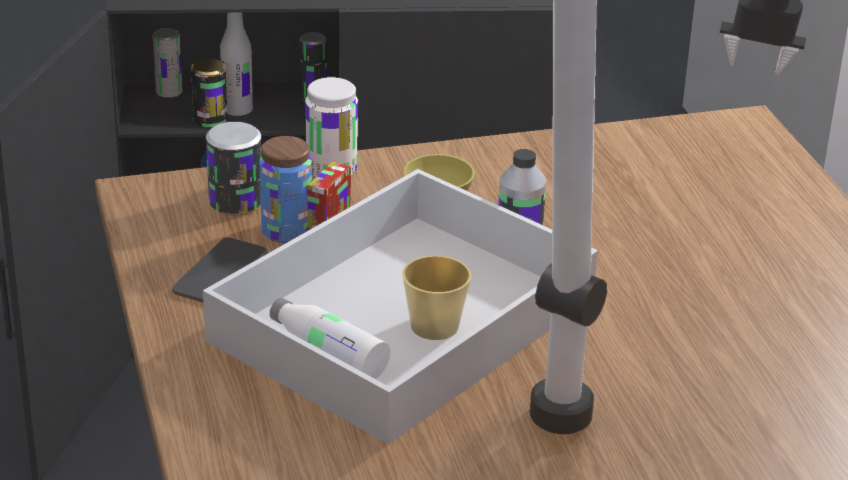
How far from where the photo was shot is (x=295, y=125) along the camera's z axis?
3.521m

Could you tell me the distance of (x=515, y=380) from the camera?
2166 millimetres

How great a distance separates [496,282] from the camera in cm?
233.9

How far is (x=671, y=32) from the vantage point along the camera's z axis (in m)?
5.146

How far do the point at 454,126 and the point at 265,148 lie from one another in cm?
117.8

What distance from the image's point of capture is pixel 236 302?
222.5cm

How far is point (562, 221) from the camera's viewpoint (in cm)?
193.1

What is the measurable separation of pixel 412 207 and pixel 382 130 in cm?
106.0

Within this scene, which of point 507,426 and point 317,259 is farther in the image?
point 317,259

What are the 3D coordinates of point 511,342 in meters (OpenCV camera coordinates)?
(0.107, 0.125, 2.192)

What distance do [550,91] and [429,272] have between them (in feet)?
4.238

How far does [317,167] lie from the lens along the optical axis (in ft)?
8.328

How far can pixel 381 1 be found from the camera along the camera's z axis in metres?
3.395

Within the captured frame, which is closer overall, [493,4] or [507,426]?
[507,426]

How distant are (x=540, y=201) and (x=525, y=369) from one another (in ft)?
0.961

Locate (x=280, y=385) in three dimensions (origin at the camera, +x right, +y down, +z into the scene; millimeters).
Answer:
(-171, 173, 2145)

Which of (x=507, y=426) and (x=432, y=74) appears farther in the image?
(x=432, y=74)
